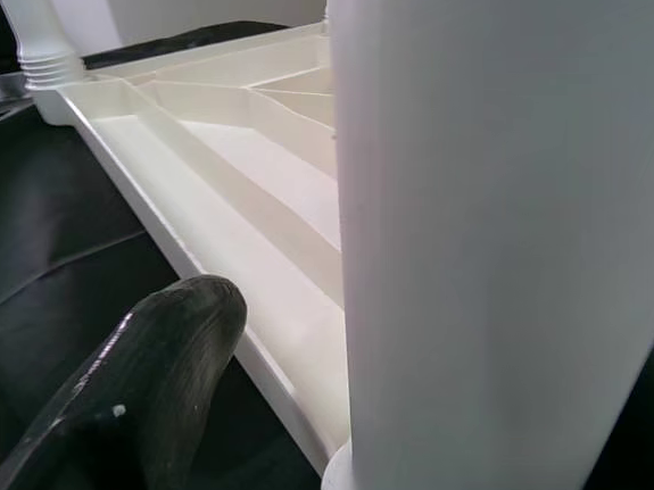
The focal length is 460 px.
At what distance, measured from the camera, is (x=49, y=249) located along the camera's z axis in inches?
10.39

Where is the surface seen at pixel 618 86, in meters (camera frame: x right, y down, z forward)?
(0.025, -0.013, 0.038)

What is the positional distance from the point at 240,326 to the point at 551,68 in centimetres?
7.4

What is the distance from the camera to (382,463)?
0.212 feet

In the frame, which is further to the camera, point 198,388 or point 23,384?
point 23,384

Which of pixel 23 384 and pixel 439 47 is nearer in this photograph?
pixel 439 47

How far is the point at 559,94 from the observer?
0.039m

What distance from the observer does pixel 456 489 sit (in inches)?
2.36

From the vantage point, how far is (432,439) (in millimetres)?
58

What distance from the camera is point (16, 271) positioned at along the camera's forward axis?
25.0 centimetres

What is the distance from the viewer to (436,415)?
2.24 inches

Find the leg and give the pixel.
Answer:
(486,240)

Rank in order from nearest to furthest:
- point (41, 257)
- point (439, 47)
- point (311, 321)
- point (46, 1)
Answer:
point (439, 47) → point (311, 321) → point (41, 257) → point (46, 1)

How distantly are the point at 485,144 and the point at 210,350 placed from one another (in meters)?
0.055

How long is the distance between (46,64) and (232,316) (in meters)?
0.434

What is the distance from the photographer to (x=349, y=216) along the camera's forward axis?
0.185ft

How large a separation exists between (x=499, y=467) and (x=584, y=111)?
44 mm

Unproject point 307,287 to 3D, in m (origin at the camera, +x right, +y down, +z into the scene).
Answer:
(-0.008, 0.017, 0.185)
